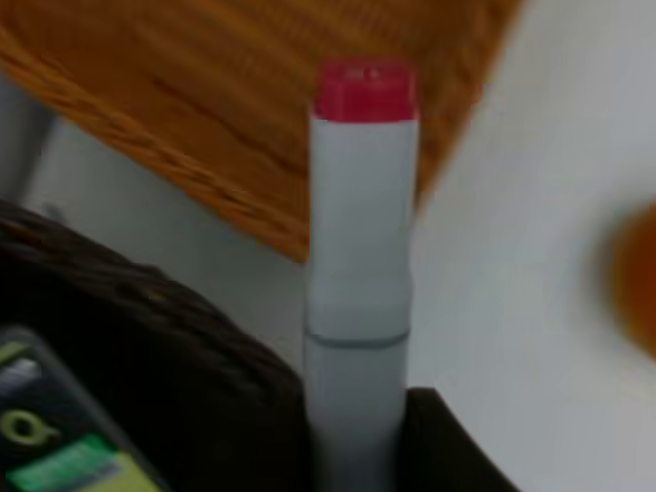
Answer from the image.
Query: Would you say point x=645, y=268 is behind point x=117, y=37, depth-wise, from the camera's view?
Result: no
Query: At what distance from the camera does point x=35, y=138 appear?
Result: Around 326 mm.
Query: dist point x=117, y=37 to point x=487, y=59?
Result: Roughly 163 mm in a straight line.
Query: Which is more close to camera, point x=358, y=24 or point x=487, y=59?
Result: Going with point x=487, y=59.
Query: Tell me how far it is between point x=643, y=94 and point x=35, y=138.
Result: roughly 273 mm
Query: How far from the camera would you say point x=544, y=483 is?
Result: It's about 294 mm away.
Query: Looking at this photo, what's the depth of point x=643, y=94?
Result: Depth: 282 mm.
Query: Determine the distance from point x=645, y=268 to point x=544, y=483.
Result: Around 105 mm.
